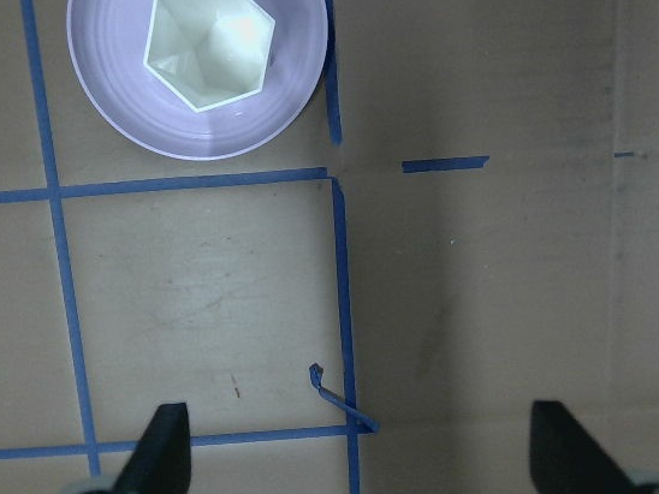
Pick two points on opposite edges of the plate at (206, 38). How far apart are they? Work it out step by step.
Physical span ≈ 20.0 cm
Edges: (67, 38), (326, 38)
Span in the image = 326 − 67 = 259 px
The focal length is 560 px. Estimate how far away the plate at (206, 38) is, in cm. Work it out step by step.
Distance from the camera = focal length × physical span ÷ span in the image = 560 × 20.0 ÷ 259 = 43.2 cm
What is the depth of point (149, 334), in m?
0.497
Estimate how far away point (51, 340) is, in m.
0.496
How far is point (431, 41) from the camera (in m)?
0.457
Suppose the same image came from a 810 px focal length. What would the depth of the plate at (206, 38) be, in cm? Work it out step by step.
Distance from the camera = focal length × physical span ÷ span in the image = 810 × 20.0 ÷ 259 = 62.5 cm
